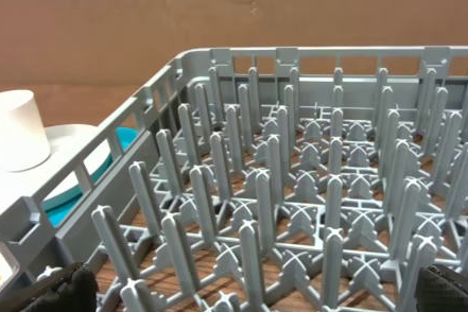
do i go right to grab the white cup located at 0,116?
a. Yes
b. No
b.
How much farther forward along the tool axis is the white cup located at 0,116 than the fingertips?
a. 22.5 in
b. 11.7 in
b.
